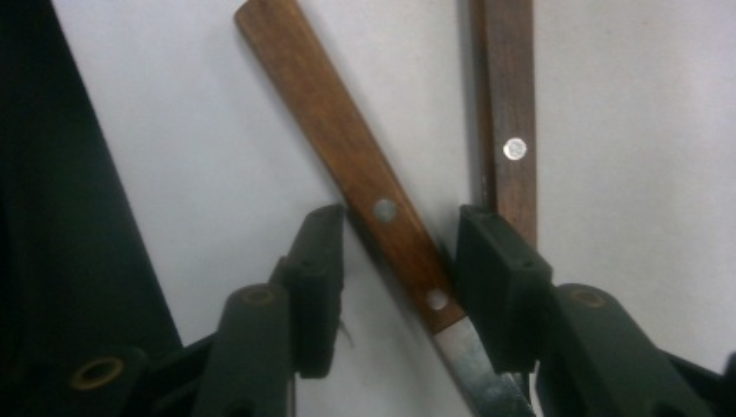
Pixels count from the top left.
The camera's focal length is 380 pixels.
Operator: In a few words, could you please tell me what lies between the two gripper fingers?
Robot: A slanted wooden-handled knife
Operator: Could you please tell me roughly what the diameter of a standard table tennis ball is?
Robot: A standard table tennis ball is about 40 mm in diameter.
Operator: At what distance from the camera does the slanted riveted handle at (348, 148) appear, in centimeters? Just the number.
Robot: 10
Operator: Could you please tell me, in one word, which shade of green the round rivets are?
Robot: Silver
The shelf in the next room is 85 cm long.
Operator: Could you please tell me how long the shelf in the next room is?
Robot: The shelf in the next room is 85 cm long.
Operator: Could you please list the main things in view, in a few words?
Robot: Two wooden-handled knives, black gripper fingers, pale surface
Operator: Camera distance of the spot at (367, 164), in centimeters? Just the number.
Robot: 10
